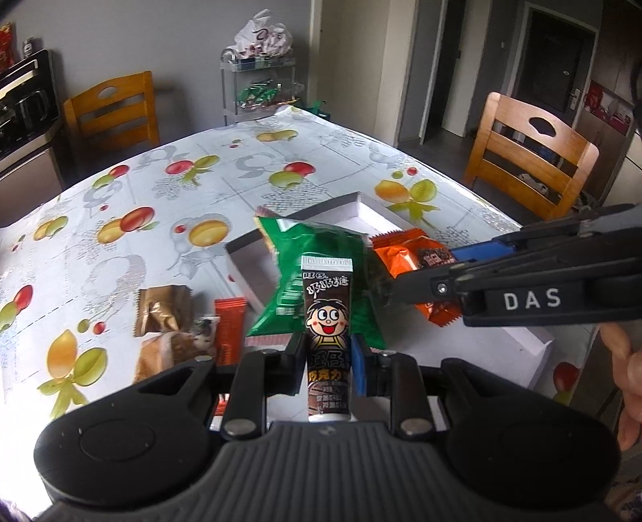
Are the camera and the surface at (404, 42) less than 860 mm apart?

No.

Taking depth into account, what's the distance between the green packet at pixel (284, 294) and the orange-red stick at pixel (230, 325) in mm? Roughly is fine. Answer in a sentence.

That's roughly 86 mm.

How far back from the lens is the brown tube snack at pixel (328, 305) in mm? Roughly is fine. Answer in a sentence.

The brown tube snack at pixel (328, 305) sits about 165 mm away.

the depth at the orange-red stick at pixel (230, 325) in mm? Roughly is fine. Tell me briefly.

Roughly 259 mm from the viewpoint.

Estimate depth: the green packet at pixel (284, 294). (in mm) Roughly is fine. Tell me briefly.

Estimated at 206 mm.

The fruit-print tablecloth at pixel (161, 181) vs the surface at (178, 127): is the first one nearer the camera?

Yes.

